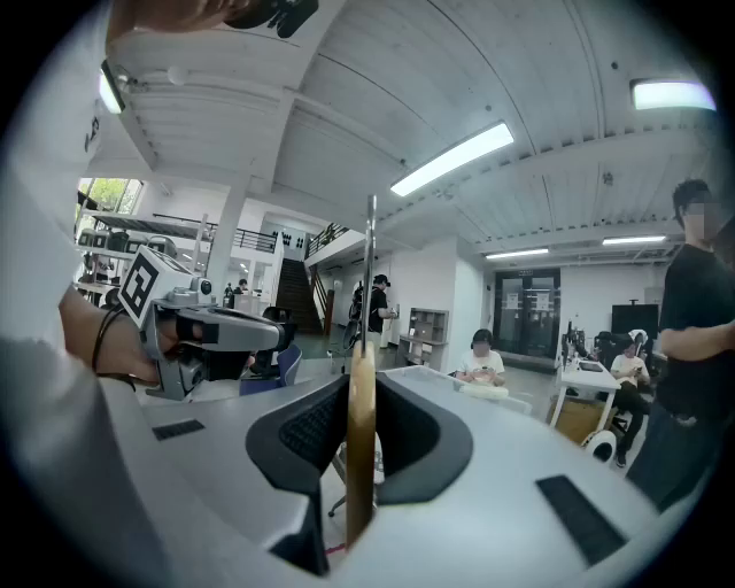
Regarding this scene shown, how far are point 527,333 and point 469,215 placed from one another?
145.51 inches

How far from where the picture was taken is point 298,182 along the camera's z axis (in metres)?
2.206

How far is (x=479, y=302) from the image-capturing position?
3835 mm

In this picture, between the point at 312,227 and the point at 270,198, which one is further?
the point at 312,227

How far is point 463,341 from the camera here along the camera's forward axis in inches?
131.87

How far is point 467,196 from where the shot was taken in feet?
6.625

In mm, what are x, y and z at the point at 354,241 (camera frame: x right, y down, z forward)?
(-345, -1143, 3939)

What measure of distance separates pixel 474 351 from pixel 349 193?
8.633 feet

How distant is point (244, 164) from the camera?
172.9 cm

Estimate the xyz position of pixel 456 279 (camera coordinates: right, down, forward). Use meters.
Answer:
(1.706, -0.216, 3.166)

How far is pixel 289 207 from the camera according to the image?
7.932ft

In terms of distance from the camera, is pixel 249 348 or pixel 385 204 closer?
pixel 249 348

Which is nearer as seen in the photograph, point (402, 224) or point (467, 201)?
point (467, 201)

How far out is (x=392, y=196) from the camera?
2.427 m

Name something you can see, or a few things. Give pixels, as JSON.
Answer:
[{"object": "hanger", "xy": [361, 436]}]

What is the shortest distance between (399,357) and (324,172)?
11.907 feet

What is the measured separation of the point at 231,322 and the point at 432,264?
3.838 meters

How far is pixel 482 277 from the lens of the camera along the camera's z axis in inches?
157.19
